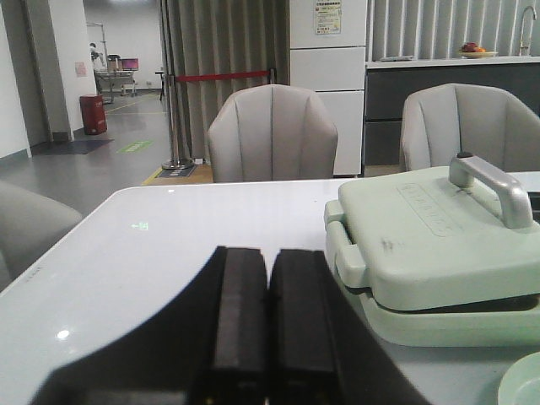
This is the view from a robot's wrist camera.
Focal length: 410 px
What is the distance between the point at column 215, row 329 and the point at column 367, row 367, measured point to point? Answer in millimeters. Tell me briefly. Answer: Estimated: 29 millimeters.
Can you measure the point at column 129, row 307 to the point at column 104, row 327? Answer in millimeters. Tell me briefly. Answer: approx 40 millimeters
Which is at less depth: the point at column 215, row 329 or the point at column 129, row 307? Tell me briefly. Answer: The point at column 215, row 329 sits closer.
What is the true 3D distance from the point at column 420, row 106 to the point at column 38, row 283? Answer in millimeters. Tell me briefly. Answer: Straight line: 1188 millimeters.
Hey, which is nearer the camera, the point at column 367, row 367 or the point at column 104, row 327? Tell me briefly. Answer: The point at column 367, row 367 is closer.
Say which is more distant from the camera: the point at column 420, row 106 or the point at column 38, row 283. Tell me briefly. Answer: I'd go with the point at column 420, row 106.
